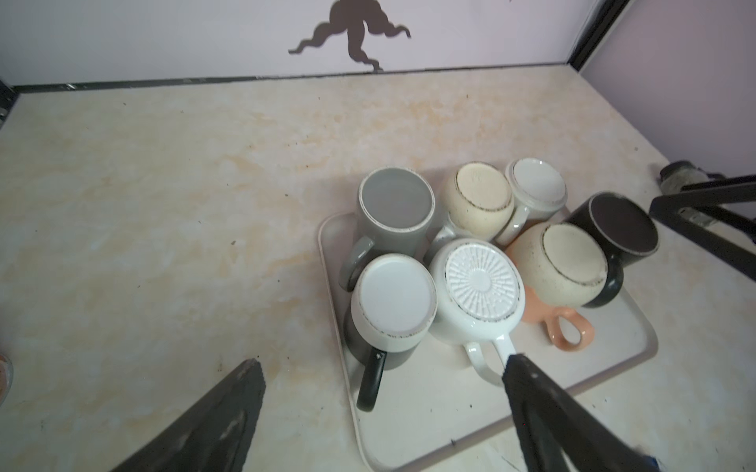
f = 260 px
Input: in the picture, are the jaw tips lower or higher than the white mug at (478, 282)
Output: The jaw tips are lower in the picture.
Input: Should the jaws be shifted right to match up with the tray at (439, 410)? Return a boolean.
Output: True
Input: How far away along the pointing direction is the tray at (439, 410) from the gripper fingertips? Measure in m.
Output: Estimated 0.099 m.
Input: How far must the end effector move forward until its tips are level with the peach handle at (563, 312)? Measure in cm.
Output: Something like 15.1 cm.
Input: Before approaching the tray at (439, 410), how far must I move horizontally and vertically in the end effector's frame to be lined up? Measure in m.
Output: You'd move 0.060 m right and 0.191 m down.
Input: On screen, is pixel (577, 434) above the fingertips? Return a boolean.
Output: False.
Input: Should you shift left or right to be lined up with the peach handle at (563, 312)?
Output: Right.
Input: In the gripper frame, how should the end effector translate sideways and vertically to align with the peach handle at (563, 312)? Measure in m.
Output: Go 0.197 m right and 0.118 m down.
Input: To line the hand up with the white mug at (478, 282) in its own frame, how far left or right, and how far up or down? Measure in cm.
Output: It's 9.4 cm right and 7.0 cm down.
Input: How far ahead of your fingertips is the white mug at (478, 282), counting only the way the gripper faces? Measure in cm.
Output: Around 13.8 cm to go.
